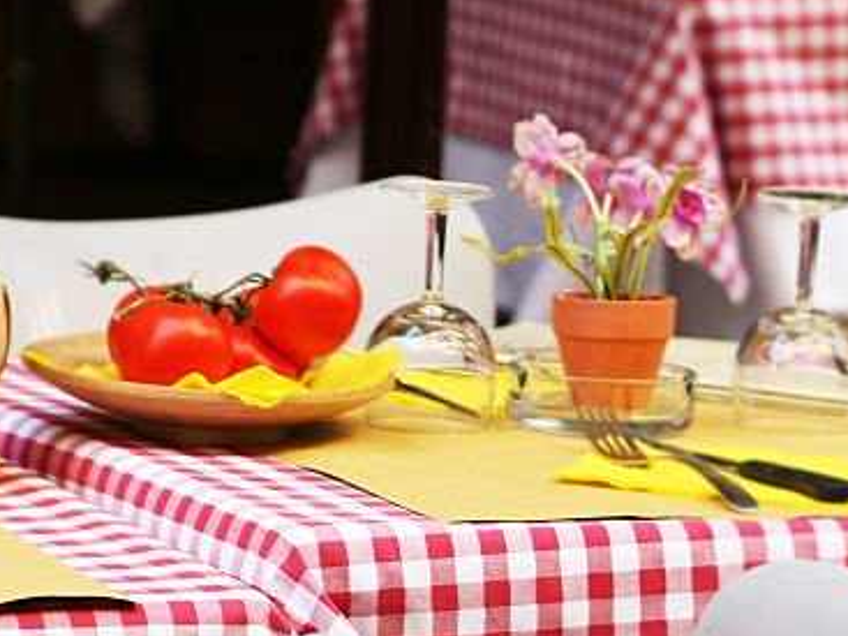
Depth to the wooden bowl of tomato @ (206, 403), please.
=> About 9.7 ft.
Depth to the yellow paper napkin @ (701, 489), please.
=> About 9.6 ft.
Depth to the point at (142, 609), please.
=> About 8.7 ft.
